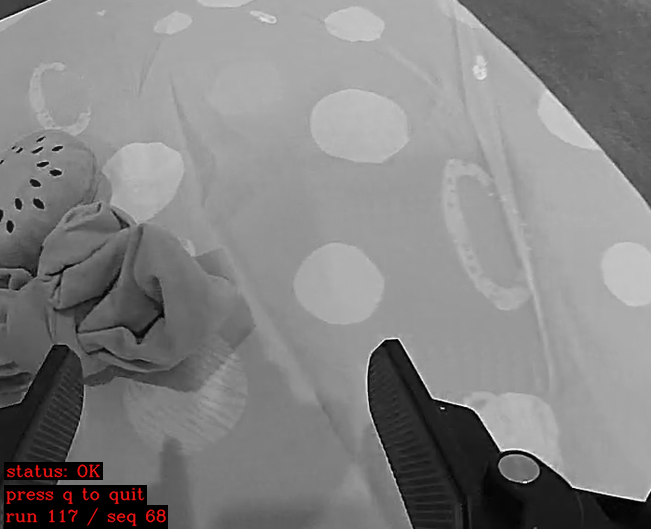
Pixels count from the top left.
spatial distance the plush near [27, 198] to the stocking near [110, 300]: 6.7 cm.
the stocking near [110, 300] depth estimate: 18.2 cm.
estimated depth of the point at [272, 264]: 22.8 cm.
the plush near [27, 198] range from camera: 20.9 cm.
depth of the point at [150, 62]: 29.4 cm.
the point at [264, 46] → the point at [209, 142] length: 7.5 cm.
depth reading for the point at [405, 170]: 25.2 cm.
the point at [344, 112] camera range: 27.1 cm.
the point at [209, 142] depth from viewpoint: 26.2 cm.
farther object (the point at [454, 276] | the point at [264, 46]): The point at [264, 46].
